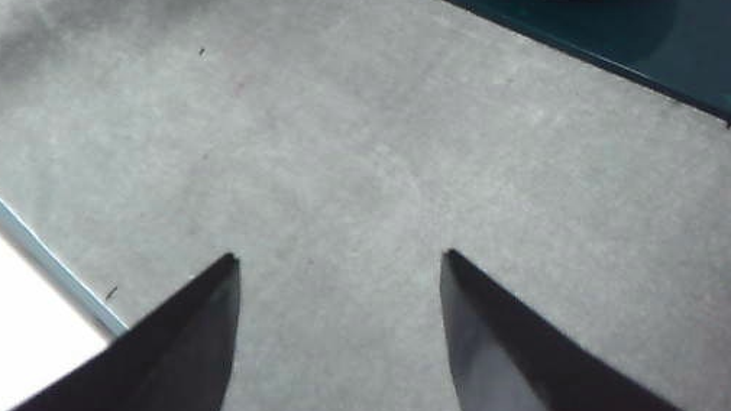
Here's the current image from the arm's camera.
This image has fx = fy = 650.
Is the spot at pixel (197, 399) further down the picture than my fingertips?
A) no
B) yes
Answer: B)
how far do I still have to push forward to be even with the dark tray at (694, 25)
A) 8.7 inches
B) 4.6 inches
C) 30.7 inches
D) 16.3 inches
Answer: A)
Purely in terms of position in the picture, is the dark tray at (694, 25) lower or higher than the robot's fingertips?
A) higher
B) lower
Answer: A)
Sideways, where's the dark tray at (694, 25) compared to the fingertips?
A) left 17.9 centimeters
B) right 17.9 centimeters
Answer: B)
